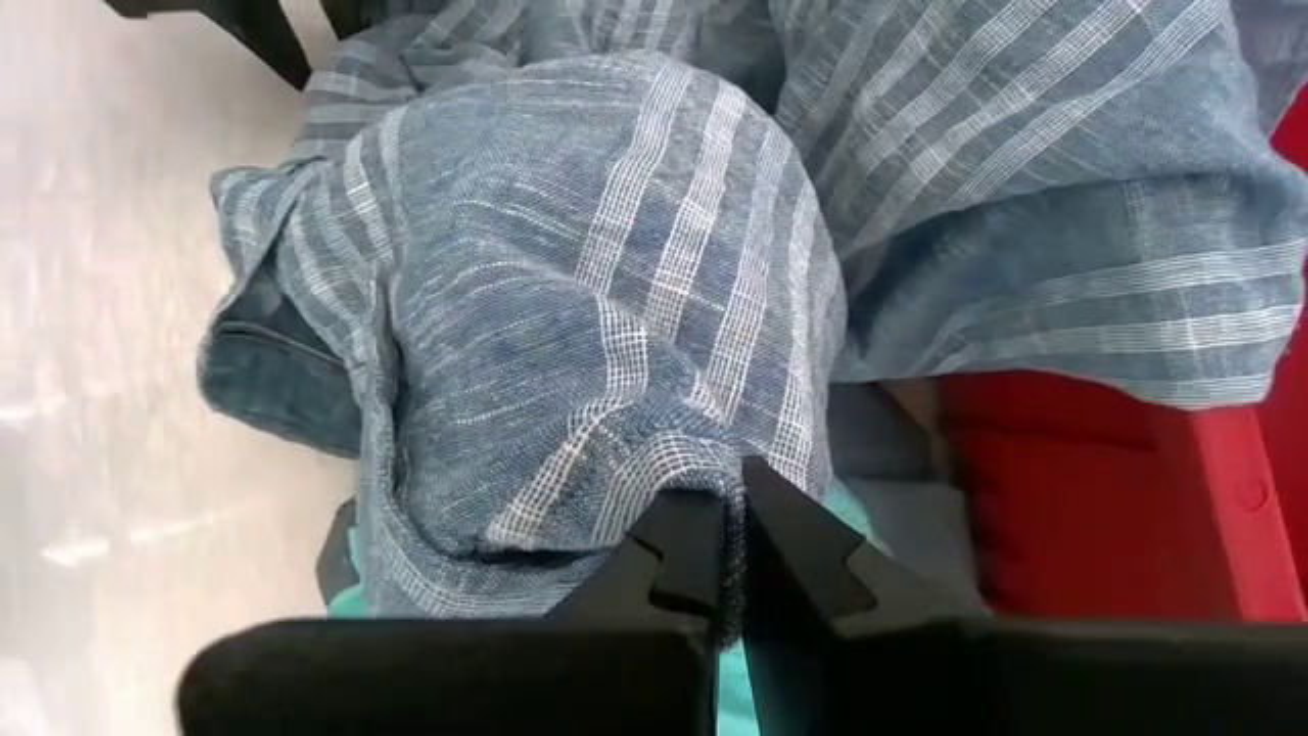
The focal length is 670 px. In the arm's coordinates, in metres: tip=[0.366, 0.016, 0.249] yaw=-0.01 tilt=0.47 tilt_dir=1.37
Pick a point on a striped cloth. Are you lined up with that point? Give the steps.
Striped cloth: at (695, 481)
Where the gripper would land: (633, 454)
Offset right in the image ~ -0.007 m, after correcting for the viewing angle (in raw pixels, the point is right of the landing spot)
Offset up in the image ~ 0.002 m
Image right, in the arm's axes = (cos(yaw), sin(yaw)) = (cos(-0.01), sin(-0.01)) = (1.000, -0.010)
Image up, in the arm's axes = (-sin(yaw), cos(yaw)) = (0.010, 1.000)
Move = offset right * image right + offset up * image up = -0.007 * (1.000, -0.010) + 0.002 * (0.010, 1.000) = (-0.007, 0.002) m
New position = tip + move = (0.366, 0.016) + (-0.007, 0.002) = (0.359, 0.018) m
Distance to move = sqrt((-0.007)**2 + 0.002**2) = 0.007 m
Lined up (within 0.02 m)? 0.007 < 0.02, so yes
